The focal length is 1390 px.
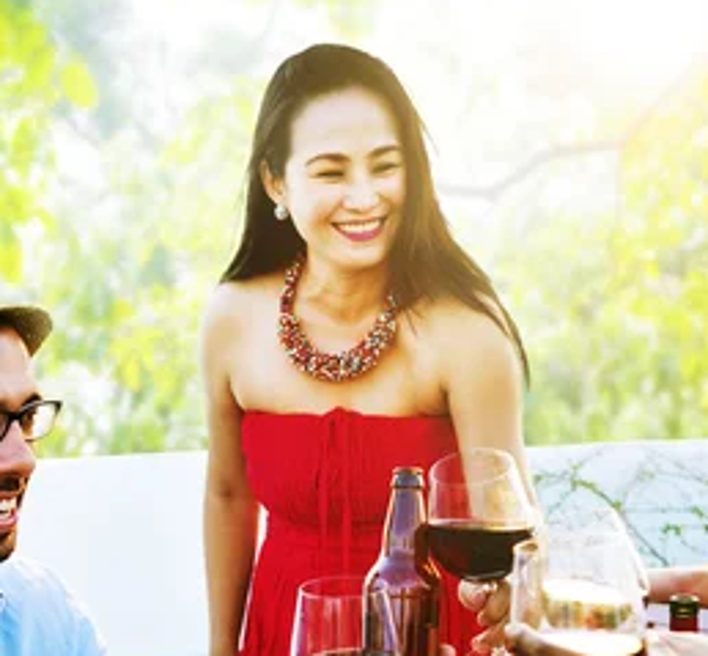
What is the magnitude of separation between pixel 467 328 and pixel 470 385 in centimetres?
12

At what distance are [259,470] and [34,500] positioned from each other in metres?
1.73

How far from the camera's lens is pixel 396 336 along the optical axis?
2.87 metres

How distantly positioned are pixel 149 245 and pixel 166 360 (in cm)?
84

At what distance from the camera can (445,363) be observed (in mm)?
2816

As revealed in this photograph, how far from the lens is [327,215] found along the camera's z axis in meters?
2.87

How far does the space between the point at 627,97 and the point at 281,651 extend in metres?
5.56

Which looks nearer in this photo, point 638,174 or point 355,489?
point 355,489

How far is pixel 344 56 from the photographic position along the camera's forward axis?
2.90m

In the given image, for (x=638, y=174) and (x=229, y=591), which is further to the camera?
(x=638, y=174)

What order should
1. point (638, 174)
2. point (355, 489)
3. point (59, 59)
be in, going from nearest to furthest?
1. point (355, 489)
2. point (59, 59)
3. point (638, 174)

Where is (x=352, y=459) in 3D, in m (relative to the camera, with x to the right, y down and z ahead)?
(0.00, 0.27, 2.82)

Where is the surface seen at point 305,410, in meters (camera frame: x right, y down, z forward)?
(-0.10, 0.17, 2.90)

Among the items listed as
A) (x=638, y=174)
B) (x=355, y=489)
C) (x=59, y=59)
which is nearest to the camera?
(x=355, y=489)

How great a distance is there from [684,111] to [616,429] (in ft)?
8.82

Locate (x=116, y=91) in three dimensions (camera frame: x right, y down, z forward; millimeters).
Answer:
(-1833, -1805, 10829)

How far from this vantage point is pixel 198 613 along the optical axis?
4.52 meters

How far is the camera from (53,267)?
28.5 feet

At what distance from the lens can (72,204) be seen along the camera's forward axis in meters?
9.35

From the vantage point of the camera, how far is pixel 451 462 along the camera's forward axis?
2.01 meters

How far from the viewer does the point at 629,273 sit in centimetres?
738

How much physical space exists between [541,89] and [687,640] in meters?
6.69
